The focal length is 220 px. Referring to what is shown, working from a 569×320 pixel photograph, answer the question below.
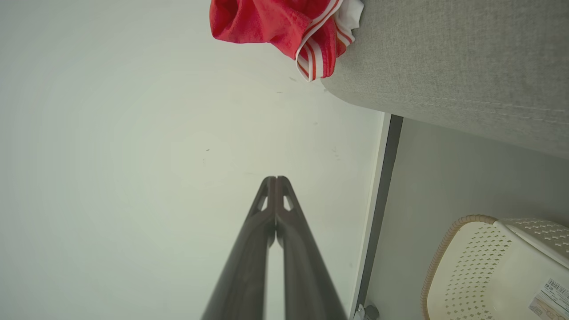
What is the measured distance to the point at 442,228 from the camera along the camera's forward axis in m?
0.559

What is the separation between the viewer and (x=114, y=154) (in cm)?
59.7

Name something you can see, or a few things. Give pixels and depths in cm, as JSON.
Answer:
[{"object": "seat", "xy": [453, 62], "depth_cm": 14.3}]

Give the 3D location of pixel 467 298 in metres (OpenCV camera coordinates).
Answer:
(0.398, 0.263, 0.454)

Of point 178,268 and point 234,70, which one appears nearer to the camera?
point 234,70

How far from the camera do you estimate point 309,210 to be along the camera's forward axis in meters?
0.762

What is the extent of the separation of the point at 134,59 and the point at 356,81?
1.751 feet

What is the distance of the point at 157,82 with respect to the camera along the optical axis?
536 millimetres

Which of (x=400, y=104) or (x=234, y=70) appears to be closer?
(x=400, y=104)

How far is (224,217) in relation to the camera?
29.01 inches

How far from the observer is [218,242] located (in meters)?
0.781

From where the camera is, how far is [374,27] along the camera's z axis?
20.6 cm

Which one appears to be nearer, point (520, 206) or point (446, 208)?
point (520, 206)

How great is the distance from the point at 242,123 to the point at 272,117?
0.085 metres

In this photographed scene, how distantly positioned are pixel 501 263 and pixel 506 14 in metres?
0.513

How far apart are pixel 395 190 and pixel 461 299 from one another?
35.4 centimetres

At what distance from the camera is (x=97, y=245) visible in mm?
712

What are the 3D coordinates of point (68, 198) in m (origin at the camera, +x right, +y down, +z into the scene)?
(-0.659, 0.061, 0.627)
